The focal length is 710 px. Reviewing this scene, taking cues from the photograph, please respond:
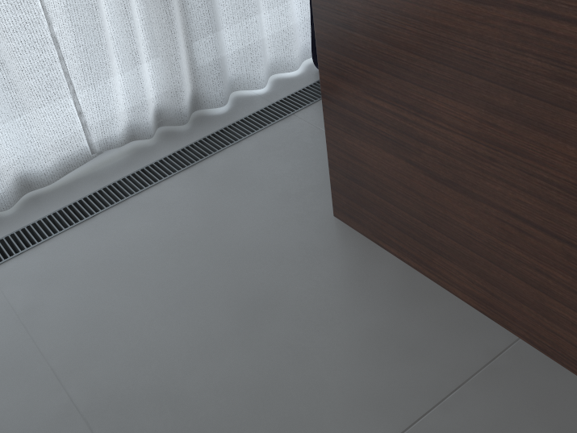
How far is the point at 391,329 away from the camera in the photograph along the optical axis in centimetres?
157

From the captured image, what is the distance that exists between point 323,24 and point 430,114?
0.32 m

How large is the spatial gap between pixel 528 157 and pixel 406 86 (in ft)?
0.95

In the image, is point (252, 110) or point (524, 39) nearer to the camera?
point (524, 39)

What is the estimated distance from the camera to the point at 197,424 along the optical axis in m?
1.43

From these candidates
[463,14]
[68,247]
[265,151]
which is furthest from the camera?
[265,151]

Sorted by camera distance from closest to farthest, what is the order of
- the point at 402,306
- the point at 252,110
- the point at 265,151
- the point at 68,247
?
the point at 402,306 < the point at 68,247 < the point at 265,151 < the point at 252,110

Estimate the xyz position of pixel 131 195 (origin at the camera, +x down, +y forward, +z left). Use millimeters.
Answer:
(-61, 2072, 460)

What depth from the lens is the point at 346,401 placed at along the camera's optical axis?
1439 mm

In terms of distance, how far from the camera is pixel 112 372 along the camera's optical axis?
156 cm

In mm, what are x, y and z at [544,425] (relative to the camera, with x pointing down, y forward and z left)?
(380, 1356, -464)

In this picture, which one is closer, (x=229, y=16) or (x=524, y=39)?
(x=524, y=39)

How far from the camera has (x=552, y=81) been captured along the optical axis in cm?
114

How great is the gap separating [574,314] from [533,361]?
0.16m

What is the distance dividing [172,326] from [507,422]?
736mm

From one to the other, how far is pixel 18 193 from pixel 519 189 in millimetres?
1456

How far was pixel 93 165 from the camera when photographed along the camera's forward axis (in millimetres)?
2229

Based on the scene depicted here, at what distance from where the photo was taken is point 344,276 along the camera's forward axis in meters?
1.71

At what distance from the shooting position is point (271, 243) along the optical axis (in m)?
1.84

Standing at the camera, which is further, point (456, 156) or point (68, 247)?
point (68, 247)

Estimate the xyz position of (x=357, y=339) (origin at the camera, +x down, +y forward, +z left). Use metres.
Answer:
(0.26, 1.56, -0.15)

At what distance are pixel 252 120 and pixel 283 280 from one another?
77 cm

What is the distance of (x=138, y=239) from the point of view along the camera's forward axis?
6.28ft
